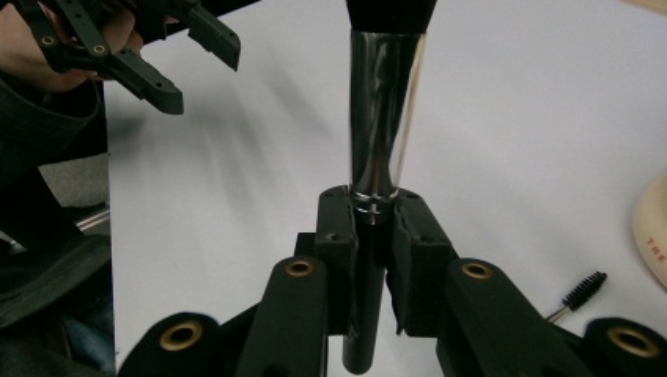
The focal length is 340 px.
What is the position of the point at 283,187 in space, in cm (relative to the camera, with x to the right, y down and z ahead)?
(-3.7, -0.2, 26.4)

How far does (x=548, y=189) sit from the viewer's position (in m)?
0.215

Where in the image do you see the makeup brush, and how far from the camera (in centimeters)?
[386,118], 7.9 centimeters

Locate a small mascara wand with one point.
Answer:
(579, 291)

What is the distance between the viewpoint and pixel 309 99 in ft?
1.064

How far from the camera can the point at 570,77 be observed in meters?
0.269

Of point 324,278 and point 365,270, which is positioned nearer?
point 324,278

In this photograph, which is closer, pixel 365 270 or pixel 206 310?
pixel 365 270

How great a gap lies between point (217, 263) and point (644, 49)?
366 millimetres

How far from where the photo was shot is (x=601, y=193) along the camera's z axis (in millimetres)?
205

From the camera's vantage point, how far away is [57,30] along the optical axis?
0.195m

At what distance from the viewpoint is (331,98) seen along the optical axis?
318mm

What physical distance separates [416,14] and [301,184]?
202 millimetres

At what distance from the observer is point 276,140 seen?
11.74 inches

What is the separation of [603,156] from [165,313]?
303 millimetres

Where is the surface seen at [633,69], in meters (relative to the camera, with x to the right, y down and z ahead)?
(0.230, -0.092, 0.259)

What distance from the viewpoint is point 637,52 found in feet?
0.883

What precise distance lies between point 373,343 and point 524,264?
0.122 m

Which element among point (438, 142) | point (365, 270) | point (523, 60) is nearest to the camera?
point (365, 270)
